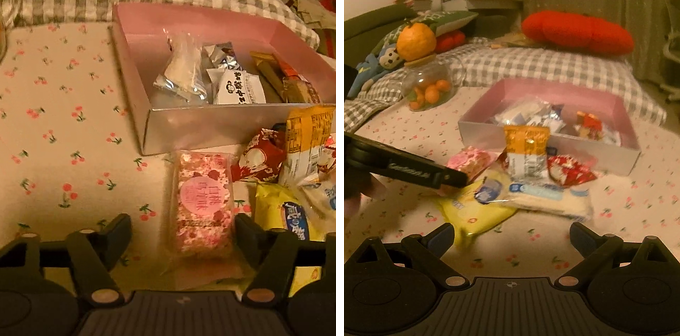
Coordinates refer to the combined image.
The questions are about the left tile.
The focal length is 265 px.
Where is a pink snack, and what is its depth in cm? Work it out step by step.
Position in the image: (202, 199)
Edges: (176, 203), (232, 204)
Apparent size = √((232 − 176)² + (204 − 203)²) = 56 px
Physical size ≈ 3.4 cm
Distance from the camera = focal length × physical size / apparent size = 265 × 3.4 / 56 = 16.1 cm
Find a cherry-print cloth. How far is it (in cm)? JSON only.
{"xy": [18, 143], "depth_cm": 18.7}
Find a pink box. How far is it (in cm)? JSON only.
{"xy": [219, 125], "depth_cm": 19.9}
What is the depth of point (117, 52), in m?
0.285
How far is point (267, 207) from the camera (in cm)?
17.1
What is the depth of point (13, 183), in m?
0.166
